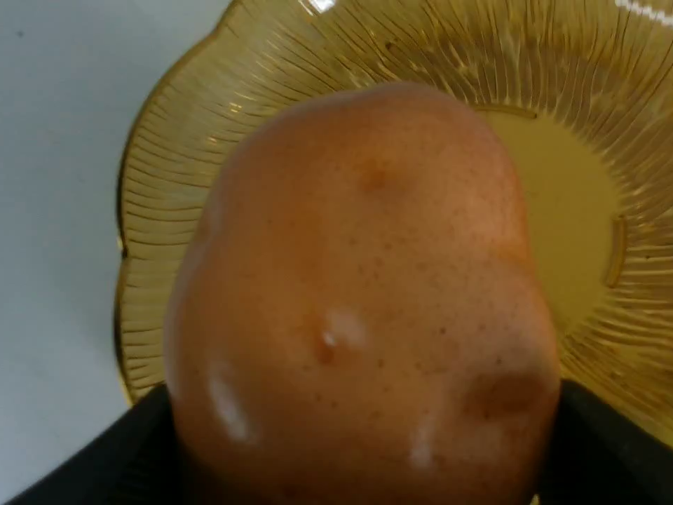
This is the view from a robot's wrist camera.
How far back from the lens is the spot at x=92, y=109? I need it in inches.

Depth: 11.4 inches.

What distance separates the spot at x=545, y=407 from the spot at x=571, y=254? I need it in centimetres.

13.8 centimetres

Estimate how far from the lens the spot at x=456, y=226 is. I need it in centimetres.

Close to 8.9 centimetres.

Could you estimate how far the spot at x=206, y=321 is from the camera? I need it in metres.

Around 0.090 metres.

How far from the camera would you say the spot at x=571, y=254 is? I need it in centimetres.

Approximately 21.8 centimetres.

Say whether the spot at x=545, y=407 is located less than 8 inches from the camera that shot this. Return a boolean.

True

